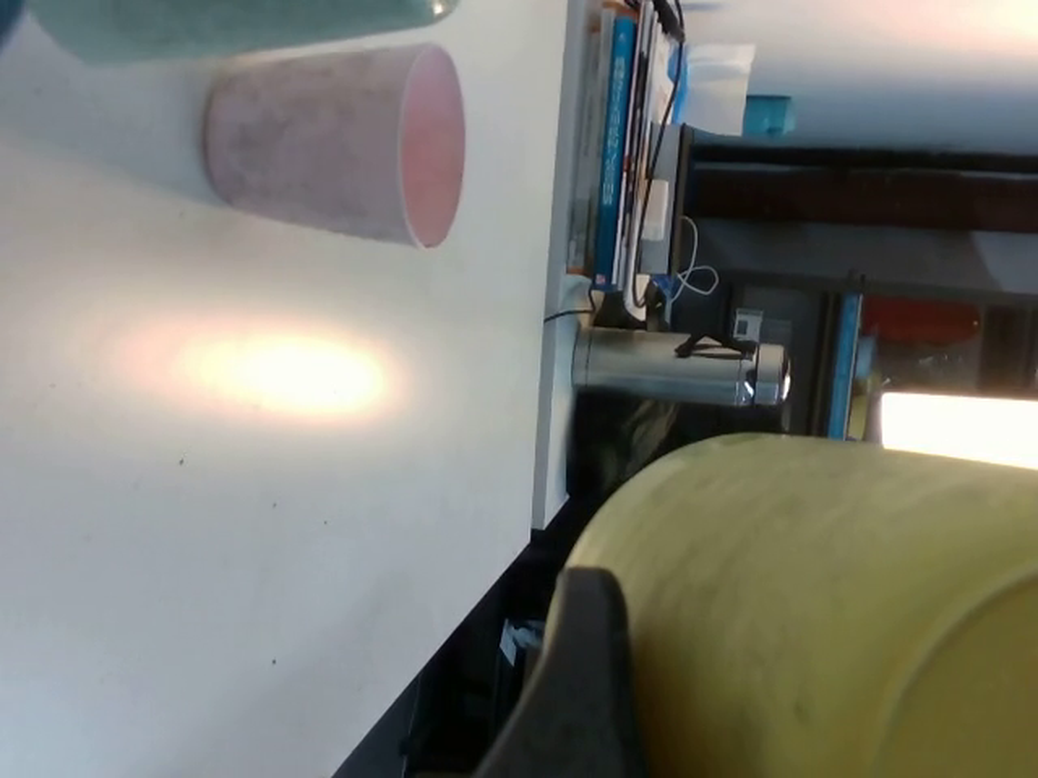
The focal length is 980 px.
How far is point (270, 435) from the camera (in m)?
0.381
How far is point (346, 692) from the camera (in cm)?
47.9
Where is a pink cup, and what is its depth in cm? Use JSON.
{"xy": [341, 141], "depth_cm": 30.0}
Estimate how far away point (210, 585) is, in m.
0.349
